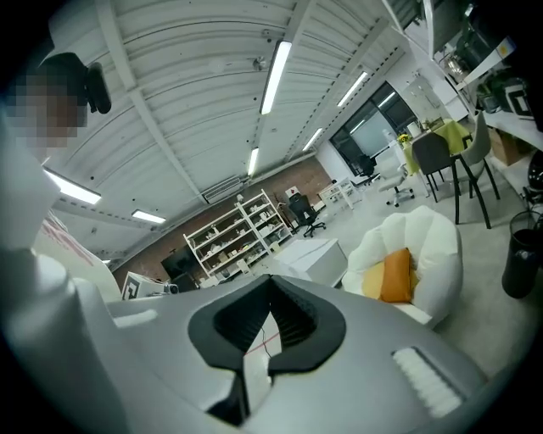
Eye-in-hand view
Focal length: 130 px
1. How much is the distance from the spot at pixel x=250, y=119 to the cushion at pixel x=372, y=282?
(a) 13.74 m (b) 3.08 m (c) 6.51 m
(b)
2. am i right that the box at pixel x=310, y=257 is further from camera than the cushion at pixel x=372, y=282
(a) No (b) Yes
(b)
3. Checking: how far is the box at pixel x=310, y=257 from the spot at pixel x=353, y=248?
(a) 0.83 m (b) 0.38 m
(a)
4. How long would a straight line from the spot at pixel x=339, y=285 to the spot at pixel x=182, y=204 be?
(a) 4.36 m (b) 12.73 m (c) 7.45 m
(a)
5. What's the distance to the spot at pixel x=353, y=248 from the camera position?
(a) 1.58 m (b) 3.33 m
(a)
6. distance camera the spot at pixel x=338, y=147
(a) 4.84 m (b) 3.03 m
(a)
7. Depth-wise, the spot at pixel x=339, y=285 or the spot at pixel x=288, y=194: which comes first?
(a) the spot at pixel x=288, y=194 (b) the spot at pixel x=339, y=285
(b)
8. Is the distance from the camera to the spot at pixel x=233, y=141 smaller than the distance from the camera to the spot at pixel x=250, y=119?
(a) No (b) Yes
(a)
